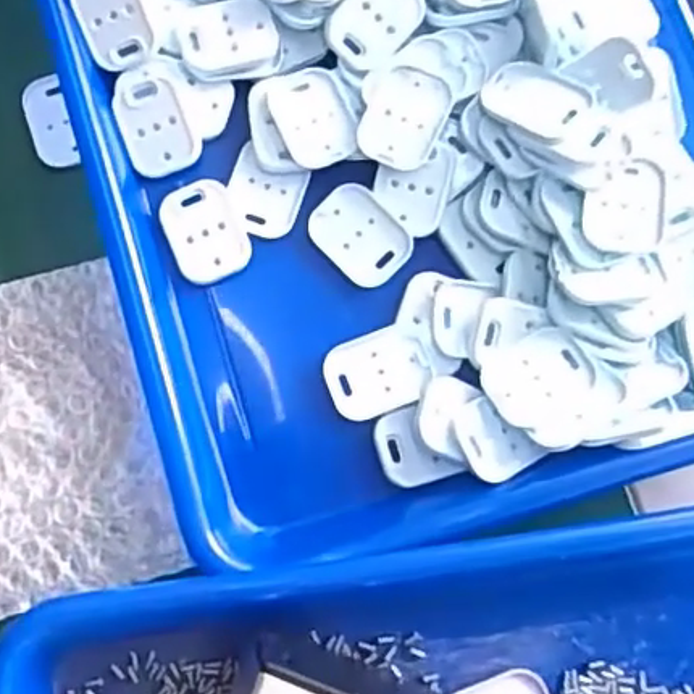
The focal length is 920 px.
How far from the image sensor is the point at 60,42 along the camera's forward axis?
35.9 cm

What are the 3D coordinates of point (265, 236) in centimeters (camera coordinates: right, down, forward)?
(-3.3, -4.5, 37.1)

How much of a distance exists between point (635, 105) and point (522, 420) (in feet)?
0.417

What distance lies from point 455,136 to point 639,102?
6.9 centimetres

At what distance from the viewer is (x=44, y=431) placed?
356mm

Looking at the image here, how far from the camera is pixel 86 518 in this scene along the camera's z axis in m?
0.350

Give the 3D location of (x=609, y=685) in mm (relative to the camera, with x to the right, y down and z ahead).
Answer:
(94, 122, 363)

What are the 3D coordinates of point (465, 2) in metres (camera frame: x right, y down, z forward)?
(0.048, -0.138, 0.366)

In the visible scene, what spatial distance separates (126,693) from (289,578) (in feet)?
0.250

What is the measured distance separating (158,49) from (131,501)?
179mm

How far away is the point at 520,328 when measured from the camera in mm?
360

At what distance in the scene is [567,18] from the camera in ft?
1.207

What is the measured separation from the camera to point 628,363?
361 mm

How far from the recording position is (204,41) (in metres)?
0.359

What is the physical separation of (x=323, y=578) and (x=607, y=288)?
14.8 cm

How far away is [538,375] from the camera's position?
1.168 ft

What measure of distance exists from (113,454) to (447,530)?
0.420 ft

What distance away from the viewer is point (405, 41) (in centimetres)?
36.8
